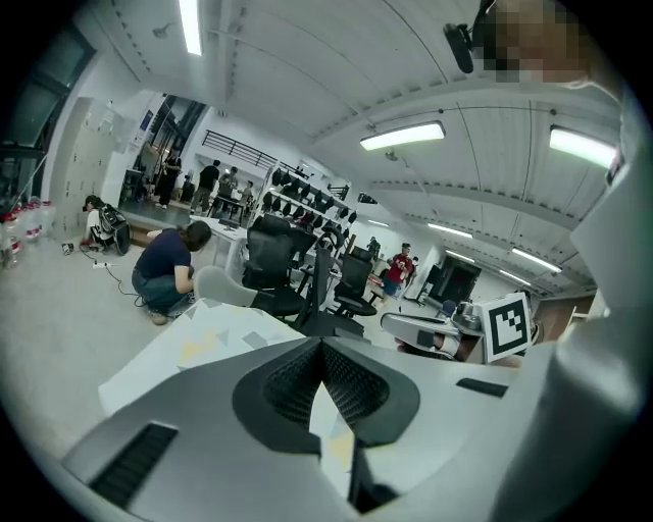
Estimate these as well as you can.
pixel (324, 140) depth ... 2.35 m
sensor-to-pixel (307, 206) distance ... 2.72 m
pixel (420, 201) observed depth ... 3.48 m
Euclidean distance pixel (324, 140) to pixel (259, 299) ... 2.84 m
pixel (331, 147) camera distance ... 2.85 m
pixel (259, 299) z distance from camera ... 0.93 m
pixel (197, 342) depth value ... 0.33 m
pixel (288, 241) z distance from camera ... 1.68 m
